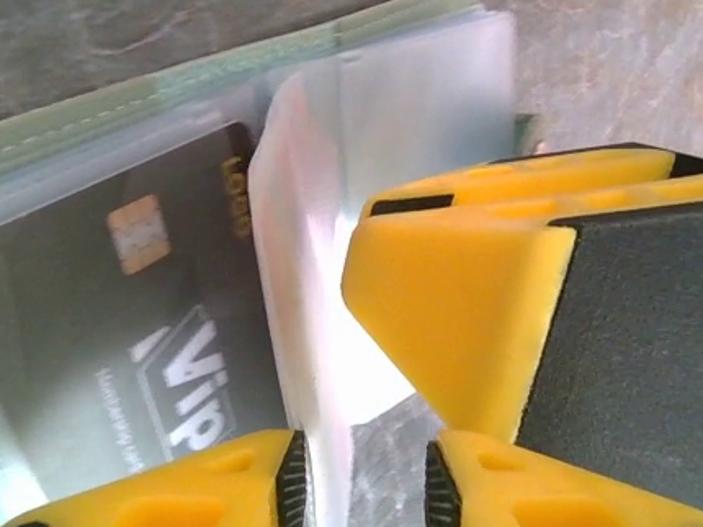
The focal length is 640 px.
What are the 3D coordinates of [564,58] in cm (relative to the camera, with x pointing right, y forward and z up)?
(7.9, 23.1, 7.6)

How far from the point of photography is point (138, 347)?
117 mm

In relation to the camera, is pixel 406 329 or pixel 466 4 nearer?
pixel 406 329

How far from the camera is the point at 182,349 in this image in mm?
126

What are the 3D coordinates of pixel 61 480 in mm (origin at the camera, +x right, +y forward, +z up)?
(-49, 111, -36)

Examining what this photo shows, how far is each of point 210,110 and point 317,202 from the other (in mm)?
37

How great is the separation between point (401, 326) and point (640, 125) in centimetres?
27.4

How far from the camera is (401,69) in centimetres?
15.7

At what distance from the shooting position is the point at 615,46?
0.266 meters

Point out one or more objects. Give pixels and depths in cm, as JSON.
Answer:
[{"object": "dark grey credit card", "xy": [89, 318], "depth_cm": 10.8}, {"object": "frosted sleeve leaf", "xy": [308, 236], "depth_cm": 13.7}]

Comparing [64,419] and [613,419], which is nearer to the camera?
[613,419]

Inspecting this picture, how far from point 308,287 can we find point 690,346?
0.228 feet

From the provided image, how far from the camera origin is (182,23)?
10.7cm

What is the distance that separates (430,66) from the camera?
16.4cm

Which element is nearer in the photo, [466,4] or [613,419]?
[613,419]

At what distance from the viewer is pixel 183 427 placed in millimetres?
131

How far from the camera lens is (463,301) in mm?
90

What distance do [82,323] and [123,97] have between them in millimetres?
38
